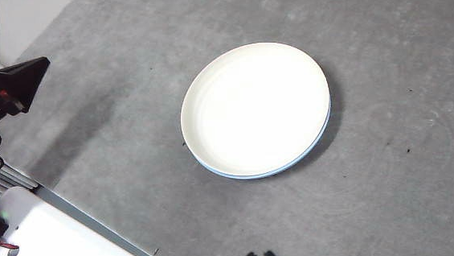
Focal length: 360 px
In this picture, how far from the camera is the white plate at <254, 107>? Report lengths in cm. 50.6
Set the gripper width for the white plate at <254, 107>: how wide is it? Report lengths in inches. 8.2
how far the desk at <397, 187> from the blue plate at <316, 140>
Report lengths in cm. 10.6
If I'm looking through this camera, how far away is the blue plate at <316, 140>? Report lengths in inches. 17.2
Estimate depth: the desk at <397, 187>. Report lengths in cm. 41.1
